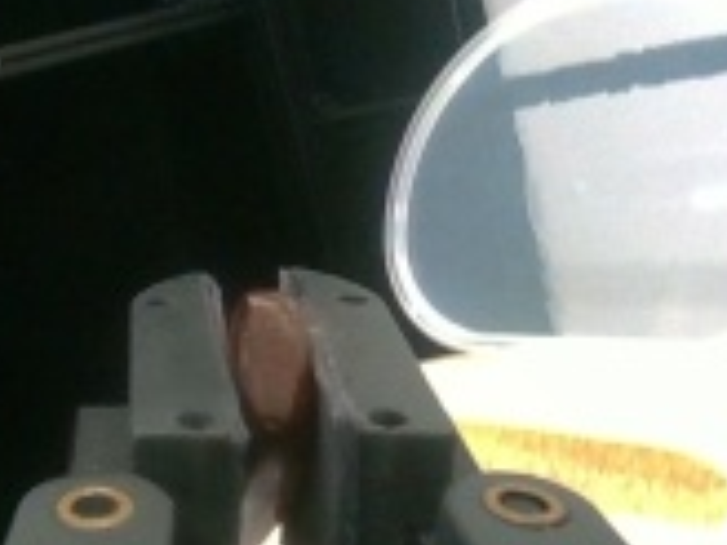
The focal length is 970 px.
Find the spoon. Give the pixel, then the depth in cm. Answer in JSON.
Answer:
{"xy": [268, 361], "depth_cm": 9.6}

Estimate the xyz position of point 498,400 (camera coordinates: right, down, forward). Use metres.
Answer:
(0.046, 0.046, 0.357)

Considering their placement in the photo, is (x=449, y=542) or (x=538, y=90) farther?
(x=538, y=90)

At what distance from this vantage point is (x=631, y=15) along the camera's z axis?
1.122 feet

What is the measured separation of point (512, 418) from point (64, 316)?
1.14m

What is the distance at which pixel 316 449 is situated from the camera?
3.48 inches

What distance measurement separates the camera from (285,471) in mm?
94

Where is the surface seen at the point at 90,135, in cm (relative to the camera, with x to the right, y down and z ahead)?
(-40.4, -20.5, 139.2)

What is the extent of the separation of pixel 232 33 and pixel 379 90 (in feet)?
0.84

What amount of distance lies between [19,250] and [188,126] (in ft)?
1.18

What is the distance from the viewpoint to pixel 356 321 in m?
0.10

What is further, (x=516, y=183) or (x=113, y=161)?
(x=113, y=161)

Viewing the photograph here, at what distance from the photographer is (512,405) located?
0.35 metres

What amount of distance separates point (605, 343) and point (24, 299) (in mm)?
1127

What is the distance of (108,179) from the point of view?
142.2 centimetres

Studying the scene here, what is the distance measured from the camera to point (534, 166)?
14.44 inches

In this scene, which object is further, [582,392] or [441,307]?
[441,307]

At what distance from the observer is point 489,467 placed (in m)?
0.36
